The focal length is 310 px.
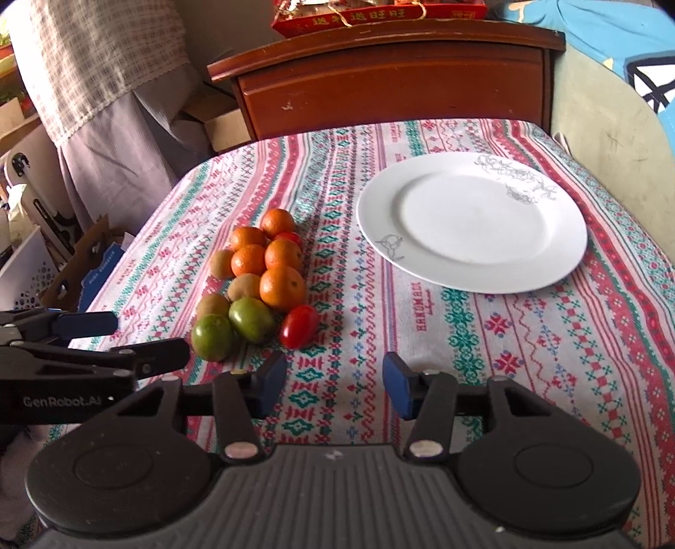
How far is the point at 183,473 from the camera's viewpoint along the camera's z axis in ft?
0.150

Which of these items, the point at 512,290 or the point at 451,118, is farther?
the point at 451,118

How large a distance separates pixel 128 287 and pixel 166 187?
0.338 metres

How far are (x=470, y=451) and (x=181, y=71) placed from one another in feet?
2.454

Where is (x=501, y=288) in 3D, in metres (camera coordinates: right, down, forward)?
(0.106, 0.002, 0.179)

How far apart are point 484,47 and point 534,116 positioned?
0.418 feet

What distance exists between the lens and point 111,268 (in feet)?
1.572

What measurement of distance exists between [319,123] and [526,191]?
0.947 ft

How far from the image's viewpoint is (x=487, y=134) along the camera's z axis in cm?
35.0

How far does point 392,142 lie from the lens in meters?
0.374

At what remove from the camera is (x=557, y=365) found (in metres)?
0.145

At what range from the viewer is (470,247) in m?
0.221

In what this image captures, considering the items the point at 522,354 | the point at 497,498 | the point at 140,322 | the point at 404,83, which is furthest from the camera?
the point at 404,83

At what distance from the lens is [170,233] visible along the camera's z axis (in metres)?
0.346

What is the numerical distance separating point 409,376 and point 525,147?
37.2 cm

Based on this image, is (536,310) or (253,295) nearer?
(536,310)

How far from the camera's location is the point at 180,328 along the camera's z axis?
23.2 cm

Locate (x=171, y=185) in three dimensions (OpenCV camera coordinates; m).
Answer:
(-0.322, -0.197, 0.540)

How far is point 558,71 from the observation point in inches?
10.74

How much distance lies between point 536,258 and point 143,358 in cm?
25.8

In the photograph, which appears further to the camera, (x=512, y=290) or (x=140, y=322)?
(x=140, y=322)

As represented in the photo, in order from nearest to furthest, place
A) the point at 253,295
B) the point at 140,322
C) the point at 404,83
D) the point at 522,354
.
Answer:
the point at 522,354 < the point at 253,295 < the point at 140,322 < the point at 404,83

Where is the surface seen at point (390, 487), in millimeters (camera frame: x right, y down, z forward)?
(10, 36, 47)
